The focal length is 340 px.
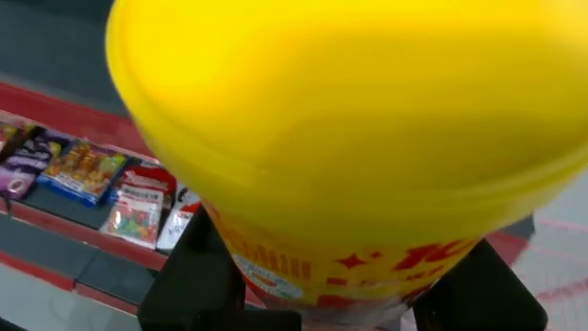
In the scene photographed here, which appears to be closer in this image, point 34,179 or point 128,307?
point 34,179

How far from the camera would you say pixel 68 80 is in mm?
400

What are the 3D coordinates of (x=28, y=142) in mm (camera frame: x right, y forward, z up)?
(-650, 838, 55)

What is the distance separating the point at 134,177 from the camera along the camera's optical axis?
2.493ft

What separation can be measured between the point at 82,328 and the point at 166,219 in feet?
2.115

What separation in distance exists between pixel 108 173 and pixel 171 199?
169mm

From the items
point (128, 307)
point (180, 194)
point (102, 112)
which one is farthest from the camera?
point (128, 307)

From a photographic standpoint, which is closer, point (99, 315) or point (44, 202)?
point (44, 202)

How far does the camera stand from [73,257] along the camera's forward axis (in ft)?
3.575

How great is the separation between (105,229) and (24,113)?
39.0cm

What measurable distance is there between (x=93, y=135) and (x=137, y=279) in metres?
0.823

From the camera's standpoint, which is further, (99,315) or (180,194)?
(99,315)

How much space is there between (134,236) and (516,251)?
672 millimetres

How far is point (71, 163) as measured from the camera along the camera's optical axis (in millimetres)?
784

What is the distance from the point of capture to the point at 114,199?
0.757m

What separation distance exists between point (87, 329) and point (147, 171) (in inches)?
25.82

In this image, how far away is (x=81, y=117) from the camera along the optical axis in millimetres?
377

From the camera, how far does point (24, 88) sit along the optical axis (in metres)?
0.387

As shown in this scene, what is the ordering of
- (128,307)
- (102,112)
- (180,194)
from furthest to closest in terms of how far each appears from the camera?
(128,307)
(180,194)
(102,112)

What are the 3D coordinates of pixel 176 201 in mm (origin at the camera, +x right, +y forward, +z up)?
(-251, 733, -77)

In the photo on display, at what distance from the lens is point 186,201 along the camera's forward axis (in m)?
0.729

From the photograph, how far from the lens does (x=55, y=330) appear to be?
1062 millimetres

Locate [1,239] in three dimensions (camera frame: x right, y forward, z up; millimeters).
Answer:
(-951, 1115, -240)
